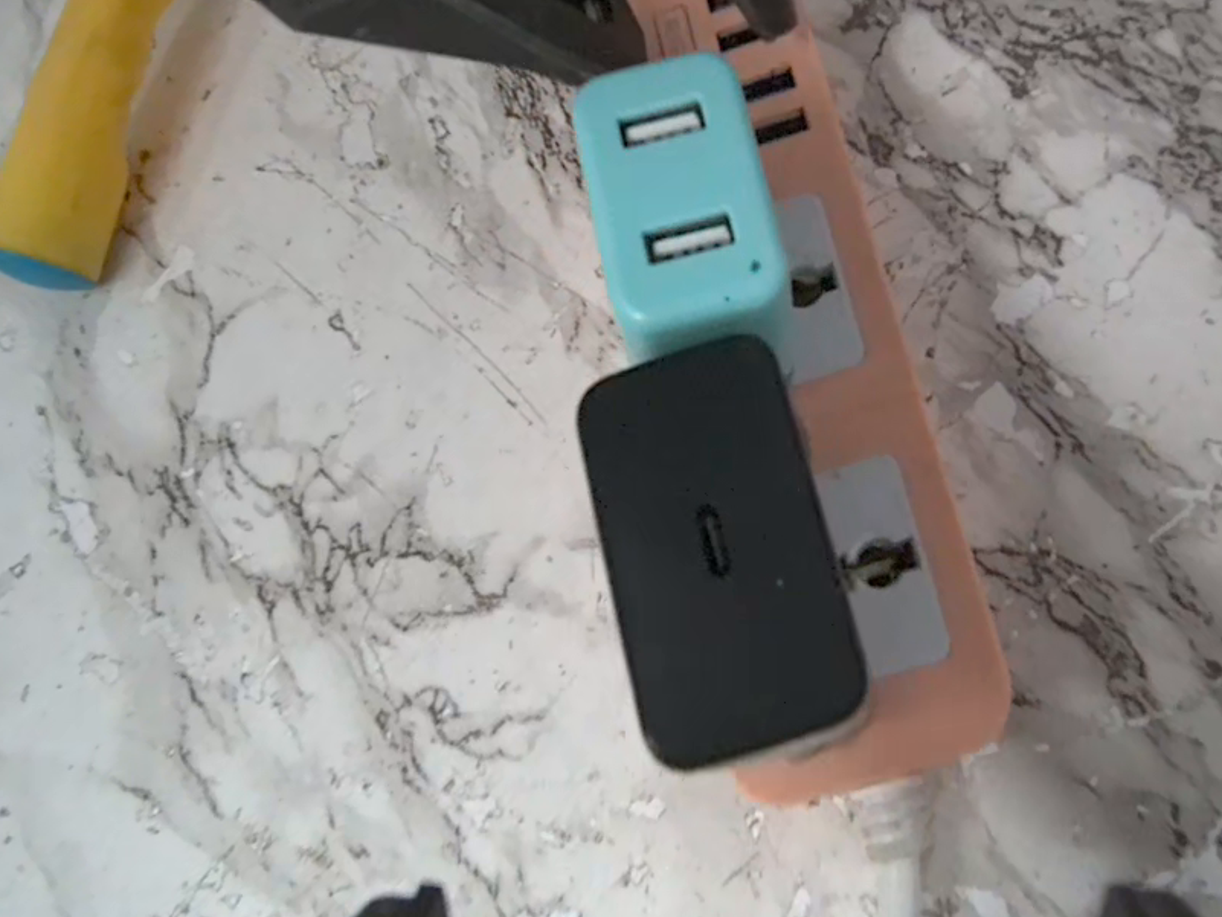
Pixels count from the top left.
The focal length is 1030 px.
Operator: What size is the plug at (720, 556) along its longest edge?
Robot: 1.9 inches
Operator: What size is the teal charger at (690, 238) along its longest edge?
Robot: 1.6 inches
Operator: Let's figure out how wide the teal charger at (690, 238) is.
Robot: 1.0 inches
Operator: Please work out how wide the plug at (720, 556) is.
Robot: 1.1 inches
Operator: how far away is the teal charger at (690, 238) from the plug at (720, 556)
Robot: 1.7 inches
